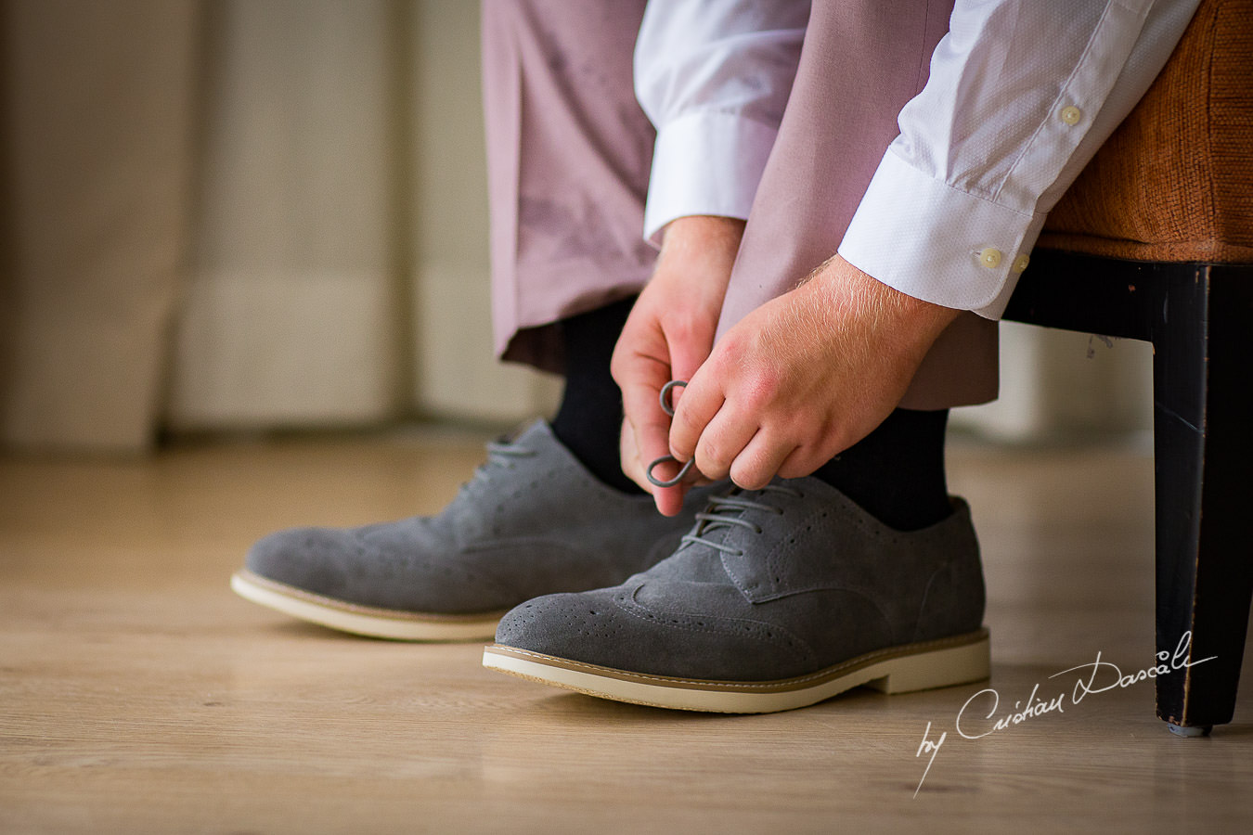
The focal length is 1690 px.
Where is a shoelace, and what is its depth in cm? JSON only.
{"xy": [726, 520], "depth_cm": 99.8}
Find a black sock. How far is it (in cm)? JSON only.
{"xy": [593, 394], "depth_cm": 116.9}
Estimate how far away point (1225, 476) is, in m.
0.86
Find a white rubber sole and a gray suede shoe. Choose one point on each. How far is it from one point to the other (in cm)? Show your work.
White rubber sole: pixel (761, 692), depth ≈ 95.6 cm
Gray suede shoe: pixel (766, 610), depth ≈ 96.7 cm
Gap across the image ≈ 4.6 cm
Depth gap = 96.7 − 95.6 = 1.1 cm
Distance = √(gap across the image² + depth gap²) = √(4.6² + 1.1²) = 4.7 cm
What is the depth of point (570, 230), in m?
1.20
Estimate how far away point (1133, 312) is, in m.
0.90
